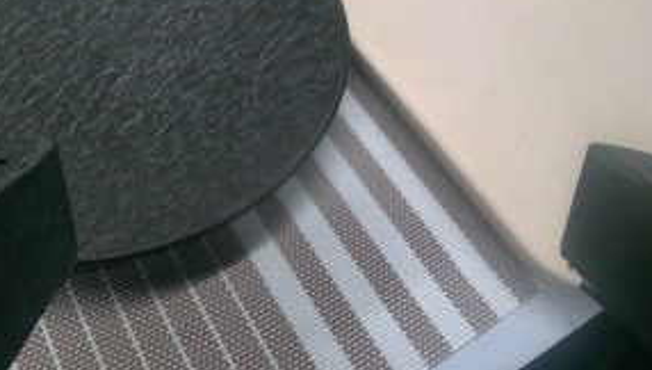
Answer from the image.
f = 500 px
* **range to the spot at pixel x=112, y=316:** 17 cm
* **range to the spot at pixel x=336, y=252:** 19 cm
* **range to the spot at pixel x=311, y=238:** 19 cm
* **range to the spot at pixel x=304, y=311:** 18 cm
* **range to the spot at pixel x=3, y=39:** 21 cm
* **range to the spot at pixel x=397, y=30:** 25 cm
